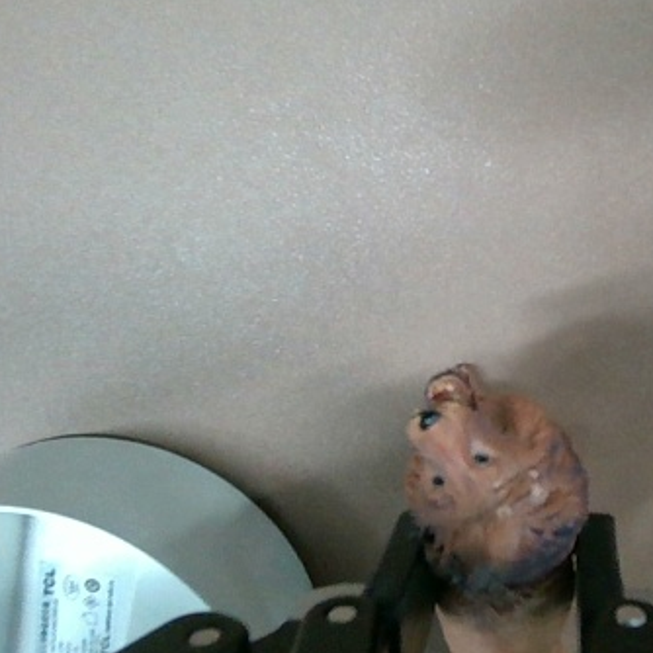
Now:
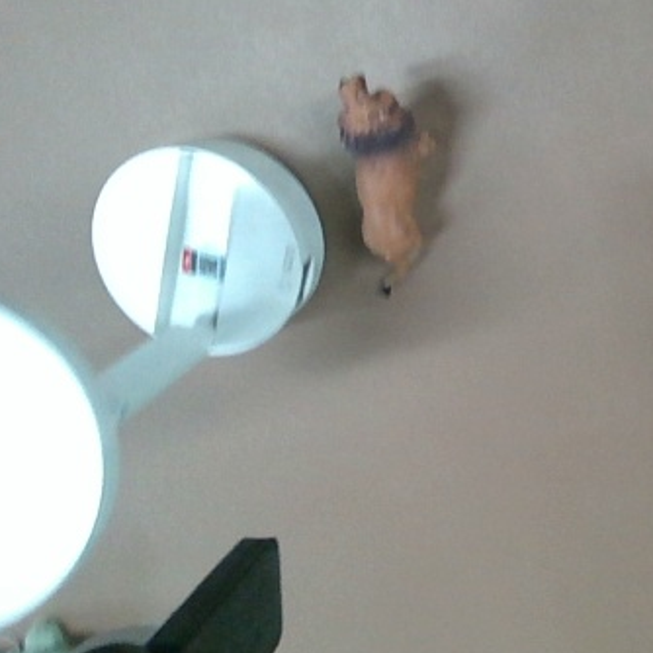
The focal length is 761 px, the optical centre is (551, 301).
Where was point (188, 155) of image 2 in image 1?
[22, 516]
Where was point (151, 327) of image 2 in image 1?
out of view
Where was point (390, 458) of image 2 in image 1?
out of view
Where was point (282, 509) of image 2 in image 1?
out of view
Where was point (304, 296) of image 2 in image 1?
out of view
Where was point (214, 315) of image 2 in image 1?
out of view
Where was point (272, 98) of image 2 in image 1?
[220, 365]
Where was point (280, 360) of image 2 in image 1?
out of view
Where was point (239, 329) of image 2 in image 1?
out of view
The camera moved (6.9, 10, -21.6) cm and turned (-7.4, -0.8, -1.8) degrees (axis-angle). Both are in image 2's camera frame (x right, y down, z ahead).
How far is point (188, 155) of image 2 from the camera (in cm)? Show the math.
In image 1: (22, 516)
Lens distortion: too large to triangulate
Estimated depth ≈ 39.7 cm
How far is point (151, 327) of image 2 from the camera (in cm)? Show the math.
In image 1: out of view, so can't triangulate
Estimated depth ≈ 43.7 cm
